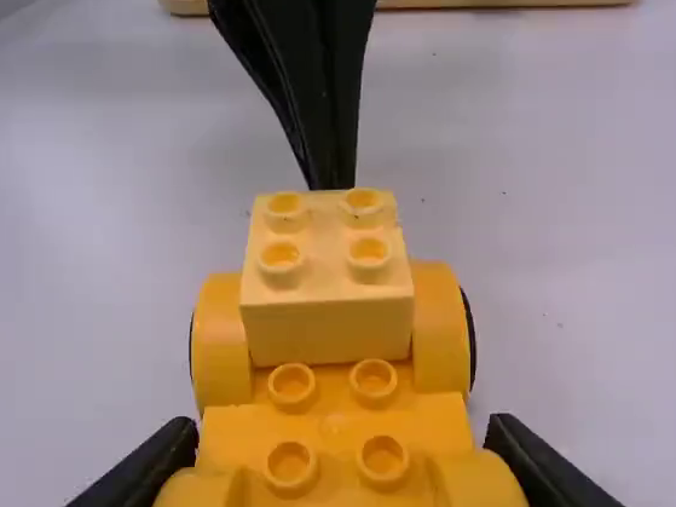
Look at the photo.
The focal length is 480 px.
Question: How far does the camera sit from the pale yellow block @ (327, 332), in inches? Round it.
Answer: Its depth is about 4in.

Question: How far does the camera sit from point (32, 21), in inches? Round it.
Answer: Its depth is about 15in.

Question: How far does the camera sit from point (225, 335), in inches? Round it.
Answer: Its depth is about 4in.

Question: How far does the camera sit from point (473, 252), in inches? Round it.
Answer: Its depth is about 6in.

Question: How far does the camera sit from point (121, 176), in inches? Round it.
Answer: Its depth is about 8in.

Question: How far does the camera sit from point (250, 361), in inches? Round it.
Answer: Its depth is about 4in.

